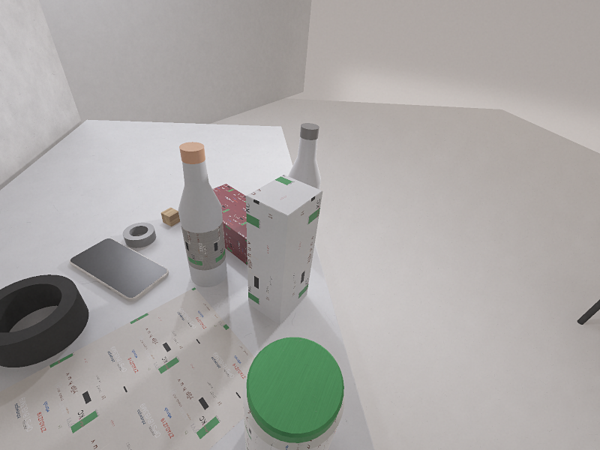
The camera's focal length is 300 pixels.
Is the gap between the camera and pixel column 22, row 418 smaller than 20 centimeters? True or false?
Answer: False
I want to know how far the box at column 280, row 244 is from the camera. Give it in cm.
Answer: Roughly 35.8 centimeters
distance camera the cube at column 170, row 217
Give it in cm.
Answer: Roughly 59.7 centimeters
What's the range from the camera to the jar at column 292, row 397 in cm?
Answer: Roughly 23.9 centimeters
depth from camera for pixel column 285, row 398
Give it in cm.
Answer: Roughly 23.7 centimeters
Is pixel column 37, row 13 or is pixel column 266, row 247 the farther one from the camera?
Answer: Pixel column 37, row 13
i need the depth for pixel column 49, row 111
Give it in cm.
Answer: Roughly 86.8 centimeters
What's the z-distance of pixel column 172, row 280 from the camera in cm?
Answer: Roughly 49.9 centimeters
